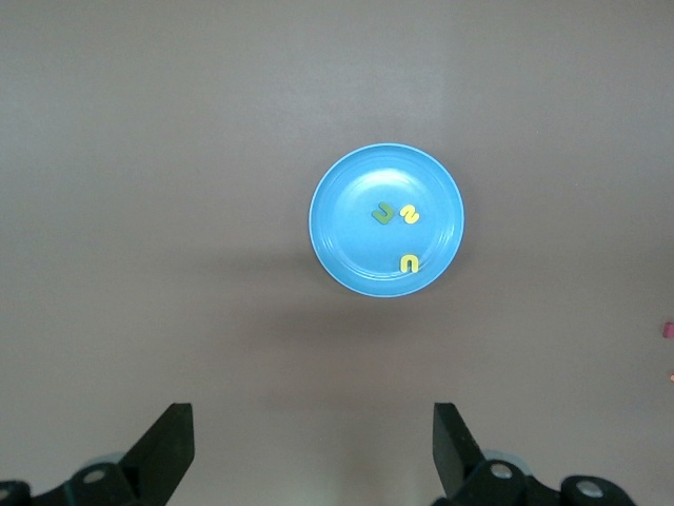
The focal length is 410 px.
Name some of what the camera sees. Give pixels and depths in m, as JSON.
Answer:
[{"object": "blue plate", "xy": [348, 248], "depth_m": 0.547}]

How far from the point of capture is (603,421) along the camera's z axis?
60.4 cm

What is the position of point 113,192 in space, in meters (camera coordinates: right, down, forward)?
(-0.303, -0.087, 0.541)

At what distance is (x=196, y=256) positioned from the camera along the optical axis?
0.558 m

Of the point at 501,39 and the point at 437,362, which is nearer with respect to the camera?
the point at 501,39

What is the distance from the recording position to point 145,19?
49.5 centimetres

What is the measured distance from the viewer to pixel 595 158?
524 millimetres

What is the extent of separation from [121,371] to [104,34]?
45.4 cm

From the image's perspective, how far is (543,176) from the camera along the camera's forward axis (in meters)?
0.530

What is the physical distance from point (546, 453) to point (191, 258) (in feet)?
1.970

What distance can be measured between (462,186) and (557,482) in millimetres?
485

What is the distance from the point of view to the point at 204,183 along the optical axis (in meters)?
0.537

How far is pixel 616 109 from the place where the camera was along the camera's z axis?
511 mm

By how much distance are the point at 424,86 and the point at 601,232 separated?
1.006 ft

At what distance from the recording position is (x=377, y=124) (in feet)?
1.703

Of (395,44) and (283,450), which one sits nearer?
(395,44)

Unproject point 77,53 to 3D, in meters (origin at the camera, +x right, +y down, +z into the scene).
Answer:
(-0.328, -0.254, 0.504)

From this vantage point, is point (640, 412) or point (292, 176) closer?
point (292, 176)
